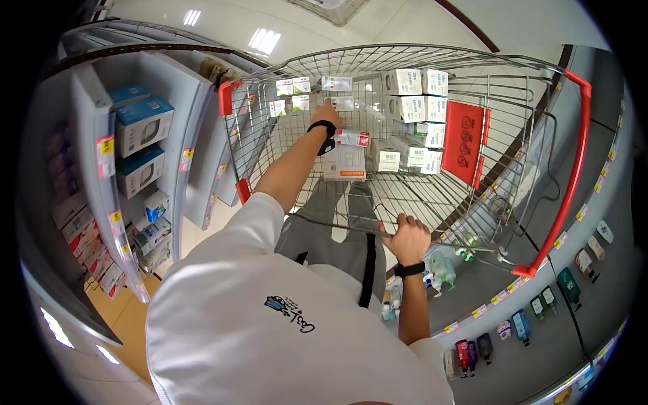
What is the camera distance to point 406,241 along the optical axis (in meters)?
0.45

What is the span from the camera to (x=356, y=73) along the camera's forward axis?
61.6 cm

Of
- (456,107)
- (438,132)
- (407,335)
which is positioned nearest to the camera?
(407,335)

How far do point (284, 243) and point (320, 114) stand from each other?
386mm

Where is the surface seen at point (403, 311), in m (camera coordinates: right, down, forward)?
(0.170, 0.263, 0.428)

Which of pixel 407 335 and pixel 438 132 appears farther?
pixel 438 132

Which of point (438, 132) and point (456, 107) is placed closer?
point (456, 107)

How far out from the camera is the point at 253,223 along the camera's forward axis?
0.27 meters

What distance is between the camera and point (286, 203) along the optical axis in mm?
365

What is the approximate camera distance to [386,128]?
0.71 metres

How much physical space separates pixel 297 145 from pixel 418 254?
37.1 centimetres

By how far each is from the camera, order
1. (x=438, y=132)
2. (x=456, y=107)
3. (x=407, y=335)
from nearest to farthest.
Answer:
(x=407, y=335) < (x=456, y=107) < (x=438, y=132)

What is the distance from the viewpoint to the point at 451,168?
56.2 cm

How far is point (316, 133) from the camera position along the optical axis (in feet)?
1.55

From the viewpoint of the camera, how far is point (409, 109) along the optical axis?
1.708 feet

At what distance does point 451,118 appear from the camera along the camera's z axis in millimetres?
496

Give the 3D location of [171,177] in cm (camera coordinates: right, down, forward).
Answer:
(-54.4, -8.5, 54.6)

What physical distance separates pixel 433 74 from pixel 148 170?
35.83 inches

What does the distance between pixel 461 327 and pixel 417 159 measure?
88.3 cm

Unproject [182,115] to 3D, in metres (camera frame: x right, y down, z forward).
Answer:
(-0.413, -0.240, 0.424)

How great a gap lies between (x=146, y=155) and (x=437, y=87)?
90.4 centimetres

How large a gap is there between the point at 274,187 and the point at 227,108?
0.28m
